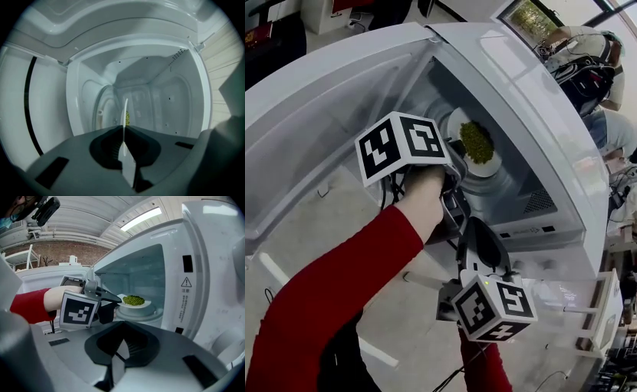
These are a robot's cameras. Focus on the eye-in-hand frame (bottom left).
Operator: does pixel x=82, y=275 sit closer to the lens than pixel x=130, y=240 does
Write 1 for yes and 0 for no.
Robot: 0
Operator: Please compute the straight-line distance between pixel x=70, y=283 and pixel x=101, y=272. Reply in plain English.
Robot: 6.3 inches
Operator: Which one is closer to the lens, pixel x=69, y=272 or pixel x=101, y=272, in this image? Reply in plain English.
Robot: Pixel x=69, y=272 is closest.
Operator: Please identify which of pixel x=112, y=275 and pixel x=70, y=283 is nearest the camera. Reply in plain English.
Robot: It's pixel x=70, y=283.
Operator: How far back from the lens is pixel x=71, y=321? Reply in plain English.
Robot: Close to 3.3 inches.
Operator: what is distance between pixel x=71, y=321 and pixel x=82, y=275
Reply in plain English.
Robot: Looks like 8.0 inches.
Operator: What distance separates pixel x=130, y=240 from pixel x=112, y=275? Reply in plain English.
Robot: Best guess: 9.8 inches.
